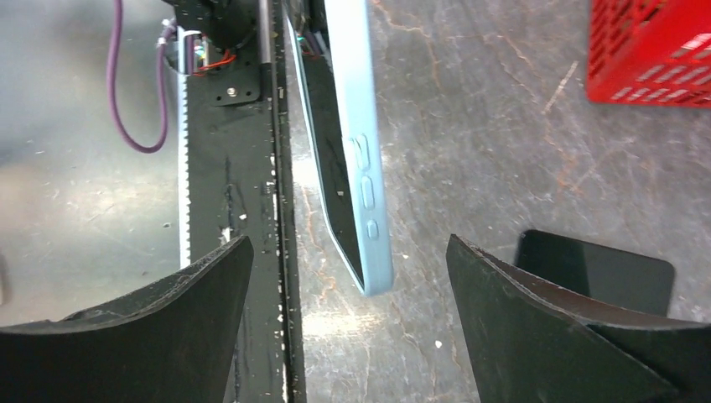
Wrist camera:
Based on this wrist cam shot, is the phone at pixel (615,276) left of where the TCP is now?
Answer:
Nope.
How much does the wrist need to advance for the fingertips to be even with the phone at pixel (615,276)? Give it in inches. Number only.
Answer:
3
